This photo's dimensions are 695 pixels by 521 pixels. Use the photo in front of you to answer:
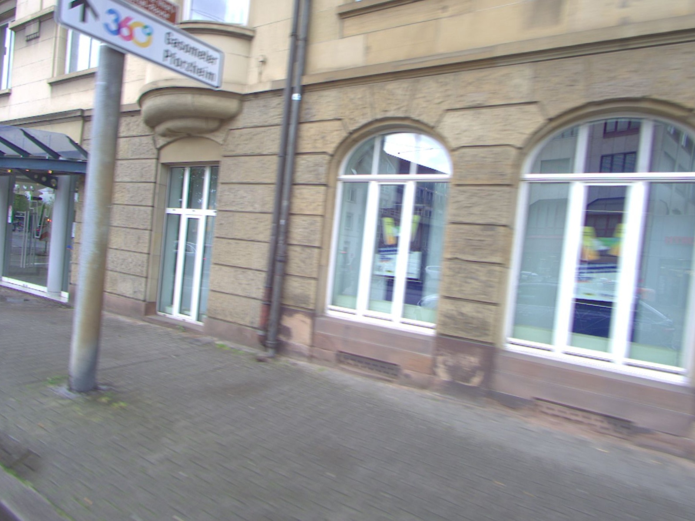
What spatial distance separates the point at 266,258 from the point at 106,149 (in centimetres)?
251

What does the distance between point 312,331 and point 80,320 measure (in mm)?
4106

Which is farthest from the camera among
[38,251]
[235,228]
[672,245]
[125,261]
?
[38,251]

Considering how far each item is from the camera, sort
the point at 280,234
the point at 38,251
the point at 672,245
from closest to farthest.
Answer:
the point at 672,245 < the point at 280,234 < the point at 38,251

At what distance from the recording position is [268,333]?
5.67 m

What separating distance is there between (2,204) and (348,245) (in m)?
9.49

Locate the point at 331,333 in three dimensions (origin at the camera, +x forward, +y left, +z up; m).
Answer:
(5.27, 0.20, -0.87)

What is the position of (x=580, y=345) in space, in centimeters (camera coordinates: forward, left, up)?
(422, -226, -80)

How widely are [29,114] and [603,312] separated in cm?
1145

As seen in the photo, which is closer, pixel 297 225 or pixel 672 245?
pixel 672 245

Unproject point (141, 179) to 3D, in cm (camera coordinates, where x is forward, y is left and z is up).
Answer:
(722, 351, 133)

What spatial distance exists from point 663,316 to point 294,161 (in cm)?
431

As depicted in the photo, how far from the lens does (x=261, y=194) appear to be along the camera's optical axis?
19.4 feet

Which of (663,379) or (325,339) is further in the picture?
(325,339)

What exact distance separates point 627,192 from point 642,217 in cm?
52

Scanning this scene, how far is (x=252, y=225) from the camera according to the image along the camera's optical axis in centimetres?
595

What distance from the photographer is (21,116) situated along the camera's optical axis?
960cm

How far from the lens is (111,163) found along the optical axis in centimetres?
371

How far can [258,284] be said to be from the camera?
5847 millimetres

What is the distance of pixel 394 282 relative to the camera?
559 cm

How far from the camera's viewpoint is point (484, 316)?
172 inches

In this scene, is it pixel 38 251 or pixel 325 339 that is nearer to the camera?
pixel 325 339

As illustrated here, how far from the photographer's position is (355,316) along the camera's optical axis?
5.34 metres
